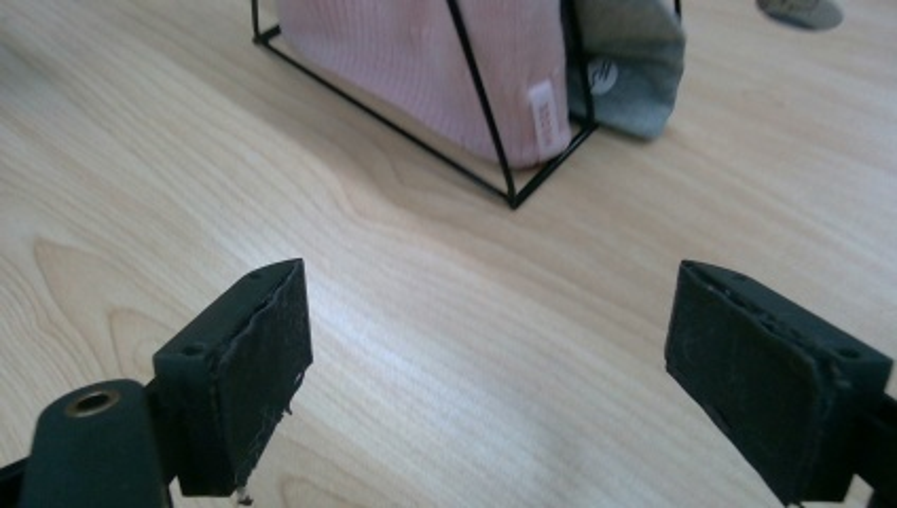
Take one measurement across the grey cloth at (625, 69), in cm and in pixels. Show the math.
Physical size ~ 4.0 cm
Opposite edges: (589, 69), (682, 69)
Size in the image = 682 - 589 = 93 px
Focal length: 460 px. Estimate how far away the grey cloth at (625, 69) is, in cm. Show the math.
Depth = focal length * physical size / size in the image = 460 * 4.0 / 93 = 19.8 cm
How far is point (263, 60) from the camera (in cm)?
26.2
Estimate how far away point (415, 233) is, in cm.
19.6
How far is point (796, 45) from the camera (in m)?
0.27
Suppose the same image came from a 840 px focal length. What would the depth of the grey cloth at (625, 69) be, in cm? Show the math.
Depth = focal length * physical size / size in the image = 840 * 4.0 / 93 = 36.1 cm
